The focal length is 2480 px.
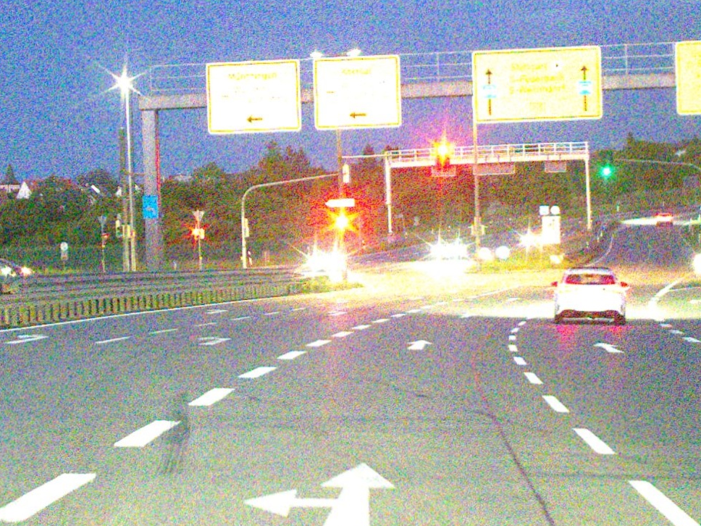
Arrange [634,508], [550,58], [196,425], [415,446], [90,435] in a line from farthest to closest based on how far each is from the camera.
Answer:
[550,58] > [196,425] > [90,435] > [415,446] > [634,508]

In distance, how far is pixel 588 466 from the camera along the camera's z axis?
61.5ft

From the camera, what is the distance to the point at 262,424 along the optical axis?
22.9 meters

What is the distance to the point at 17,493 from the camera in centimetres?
1611

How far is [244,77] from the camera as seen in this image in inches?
3148

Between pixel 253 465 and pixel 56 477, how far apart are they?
178cm

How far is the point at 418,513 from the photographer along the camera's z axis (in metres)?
15.1

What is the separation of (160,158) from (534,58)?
12.3 meters

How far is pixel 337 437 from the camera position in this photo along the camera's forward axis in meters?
21.5

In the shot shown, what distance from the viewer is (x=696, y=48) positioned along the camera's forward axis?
77.9m

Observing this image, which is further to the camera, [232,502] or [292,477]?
[292,477]

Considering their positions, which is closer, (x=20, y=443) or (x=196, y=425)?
(x=20, y=443)

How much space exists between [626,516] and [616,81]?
2534 inches

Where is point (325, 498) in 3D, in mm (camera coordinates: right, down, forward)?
(-162, 1504, 15984)

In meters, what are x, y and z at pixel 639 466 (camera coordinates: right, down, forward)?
(2.18, 1.53, 18.80)

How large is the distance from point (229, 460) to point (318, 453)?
3.55 feet

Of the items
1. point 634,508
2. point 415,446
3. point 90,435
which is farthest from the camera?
point 90,435

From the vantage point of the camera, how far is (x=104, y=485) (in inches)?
662

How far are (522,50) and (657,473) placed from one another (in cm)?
6153

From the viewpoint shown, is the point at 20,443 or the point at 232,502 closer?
the point at 232,502

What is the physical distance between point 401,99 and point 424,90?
784 mm

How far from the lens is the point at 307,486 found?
55.2ft

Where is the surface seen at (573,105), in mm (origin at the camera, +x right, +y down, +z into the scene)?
(7055, -4936, 78771)
